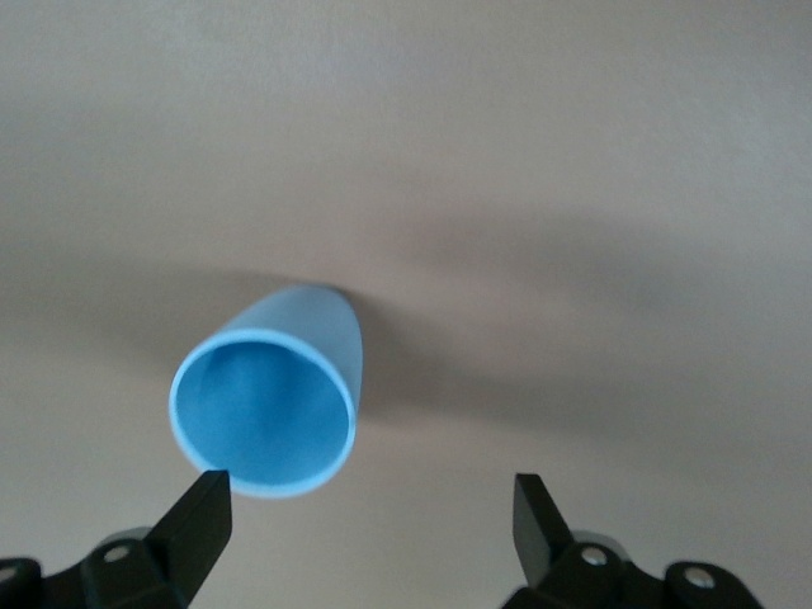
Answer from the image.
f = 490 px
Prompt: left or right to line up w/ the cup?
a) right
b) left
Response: b) left

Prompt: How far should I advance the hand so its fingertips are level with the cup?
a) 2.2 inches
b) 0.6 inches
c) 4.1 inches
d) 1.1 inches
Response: c) 4.1 inches

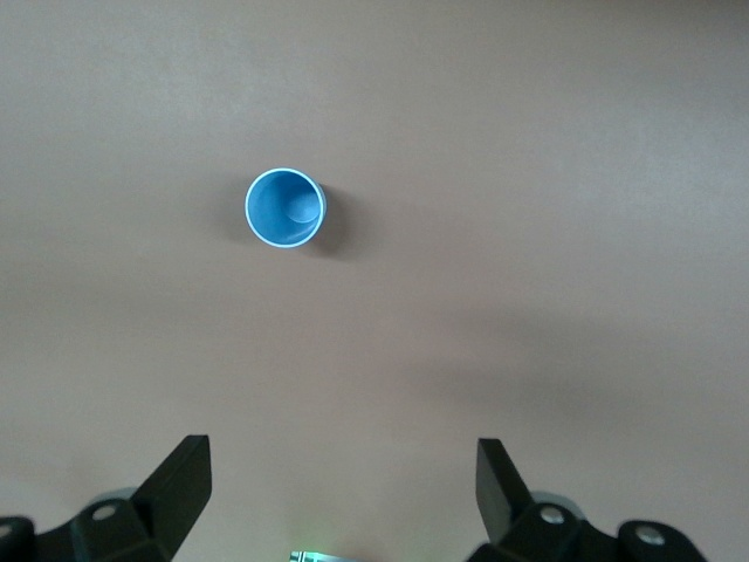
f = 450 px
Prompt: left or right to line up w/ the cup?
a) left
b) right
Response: a) left

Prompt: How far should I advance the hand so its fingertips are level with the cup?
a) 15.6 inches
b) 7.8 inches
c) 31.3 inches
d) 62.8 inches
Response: a) 15.6 inches

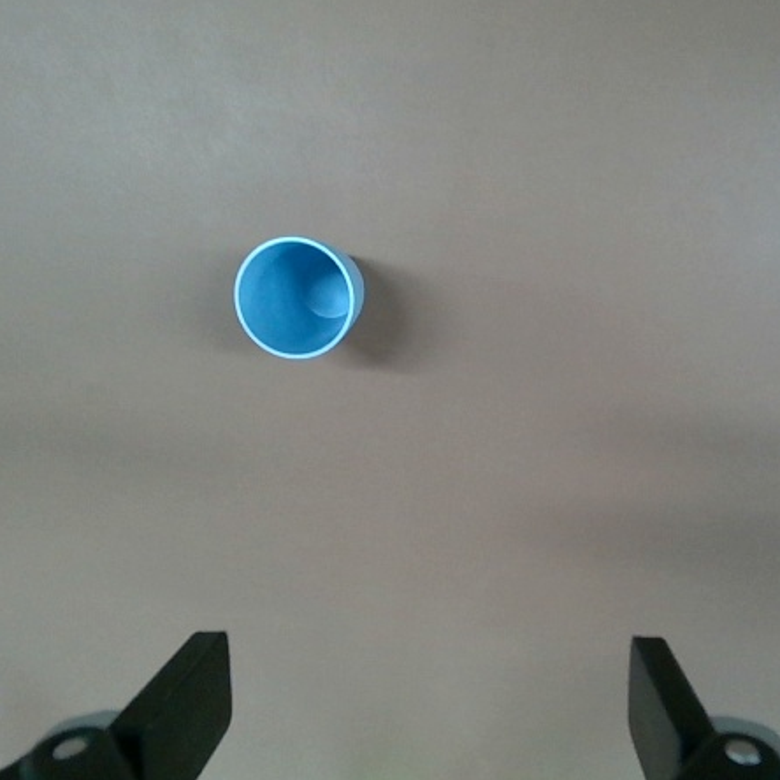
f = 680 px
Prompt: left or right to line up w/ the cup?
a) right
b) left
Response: b) left

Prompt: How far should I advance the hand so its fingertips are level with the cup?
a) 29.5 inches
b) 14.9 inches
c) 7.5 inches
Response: b) 14.9 inches

